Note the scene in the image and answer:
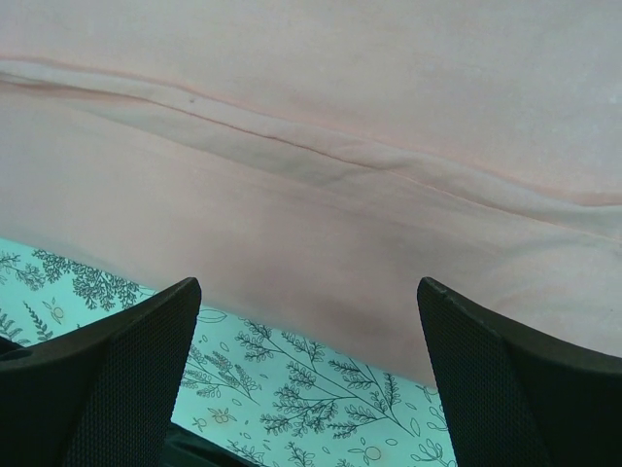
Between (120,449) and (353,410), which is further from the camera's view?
(353,410)

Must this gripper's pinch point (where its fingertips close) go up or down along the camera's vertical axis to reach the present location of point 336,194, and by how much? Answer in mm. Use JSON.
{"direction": "up", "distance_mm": 41}

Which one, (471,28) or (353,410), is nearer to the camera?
(471,28)

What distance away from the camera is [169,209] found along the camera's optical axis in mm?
218

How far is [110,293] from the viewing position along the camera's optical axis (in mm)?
238

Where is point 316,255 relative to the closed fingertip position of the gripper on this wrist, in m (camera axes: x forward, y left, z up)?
(0.055, -0.004, 0.010)

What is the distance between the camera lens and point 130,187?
0.220 m

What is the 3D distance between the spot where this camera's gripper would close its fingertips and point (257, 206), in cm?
7.3

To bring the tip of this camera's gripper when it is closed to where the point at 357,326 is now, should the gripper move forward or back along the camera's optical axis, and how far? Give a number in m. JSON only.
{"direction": "forward", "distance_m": 0.057}

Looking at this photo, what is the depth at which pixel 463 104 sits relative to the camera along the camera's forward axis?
0.174 meters

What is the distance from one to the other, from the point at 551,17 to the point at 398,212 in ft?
0.343

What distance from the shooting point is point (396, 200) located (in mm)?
189

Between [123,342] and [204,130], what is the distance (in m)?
0.141

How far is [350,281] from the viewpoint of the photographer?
20.3 centimetres

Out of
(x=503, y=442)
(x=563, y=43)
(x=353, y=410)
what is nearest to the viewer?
(x=503, y=442)

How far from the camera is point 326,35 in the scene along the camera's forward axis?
0.594ft

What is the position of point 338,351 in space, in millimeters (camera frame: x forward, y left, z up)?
(212, -15, -63)

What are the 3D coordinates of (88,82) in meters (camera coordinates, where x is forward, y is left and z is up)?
(0.213, 0.126, 0.088)

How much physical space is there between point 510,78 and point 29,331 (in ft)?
1.070

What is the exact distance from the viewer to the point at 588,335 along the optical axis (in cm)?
18.2

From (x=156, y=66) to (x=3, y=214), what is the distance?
0.480 ft

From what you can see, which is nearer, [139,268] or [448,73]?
[448,73]

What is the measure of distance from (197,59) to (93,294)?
15.8cm

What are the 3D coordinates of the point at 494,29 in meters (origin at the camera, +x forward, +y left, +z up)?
(0.166, -0.080, 0.091)

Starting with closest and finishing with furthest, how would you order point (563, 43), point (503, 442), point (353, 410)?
point (503, 442)
point (563, 43)
point (353, 410)

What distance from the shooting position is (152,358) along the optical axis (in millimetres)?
105

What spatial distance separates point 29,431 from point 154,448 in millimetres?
53
